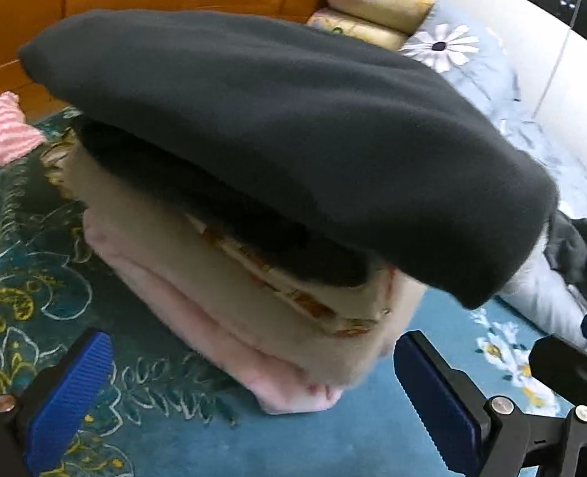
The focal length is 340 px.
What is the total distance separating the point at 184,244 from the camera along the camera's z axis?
23.0 cm

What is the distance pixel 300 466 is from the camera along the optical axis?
0.710ft

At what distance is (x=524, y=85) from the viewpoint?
1.231 m

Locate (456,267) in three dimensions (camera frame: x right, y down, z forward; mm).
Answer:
(70, 12, 134)

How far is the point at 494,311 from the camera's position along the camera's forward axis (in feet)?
1.292

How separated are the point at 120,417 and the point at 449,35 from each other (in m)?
1.018

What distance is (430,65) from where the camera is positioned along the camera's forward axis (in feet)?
2.415

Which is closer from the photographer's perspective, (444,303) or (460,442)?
(460,442)

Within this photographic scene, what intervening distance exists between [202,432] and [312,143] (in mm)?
210

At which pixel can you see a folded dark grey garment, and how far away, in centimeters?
(289, 140), 14.6 centimeters

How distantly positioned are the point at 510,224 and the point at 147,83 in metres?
0.194

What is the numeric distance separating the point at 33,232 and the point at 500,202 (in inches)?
15.43

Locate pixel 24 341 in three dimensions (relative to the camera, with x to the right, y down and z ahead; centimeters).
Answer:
(-21.8, 8.9, 20.9)

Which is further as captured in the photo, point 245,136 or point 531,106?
point 531,106

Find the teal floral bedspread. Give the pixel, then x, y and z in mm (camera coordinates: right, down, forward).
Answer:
(189, 462), at (-68, 160, 197)

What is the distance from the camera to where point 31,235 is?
280mm

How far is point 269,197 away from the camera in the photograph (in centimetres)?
15.8

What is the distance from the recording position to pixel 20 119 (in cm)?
37.5
